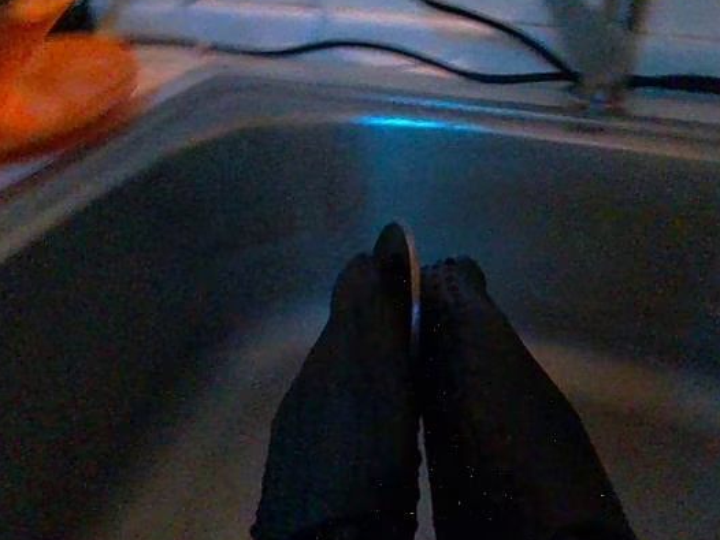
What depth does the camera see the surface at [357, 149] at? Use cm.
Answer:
33.2 cm.
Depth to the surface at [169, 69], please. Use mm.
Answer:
375 mm.
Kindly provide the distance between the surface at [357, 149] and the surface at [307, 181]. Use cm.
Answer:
3.7 cm.
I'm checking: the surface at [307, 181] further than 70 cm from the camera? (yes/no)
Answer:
No.
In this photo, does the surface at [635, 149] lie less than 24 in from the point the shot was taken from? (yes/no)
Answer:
Yes.
